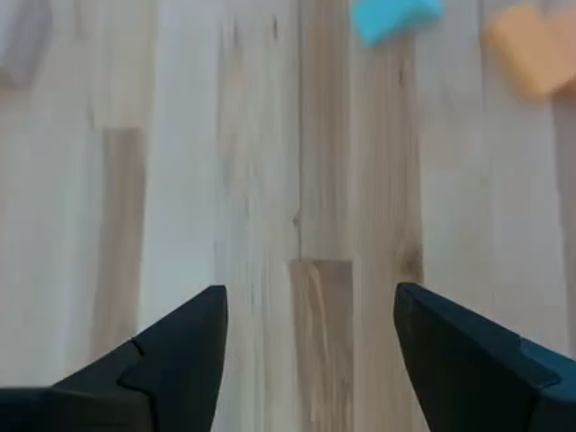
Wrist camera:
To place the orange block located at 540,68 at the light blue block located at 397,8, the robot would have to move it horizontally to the left in the image.
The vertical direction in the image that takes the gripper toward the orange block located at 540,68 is up.
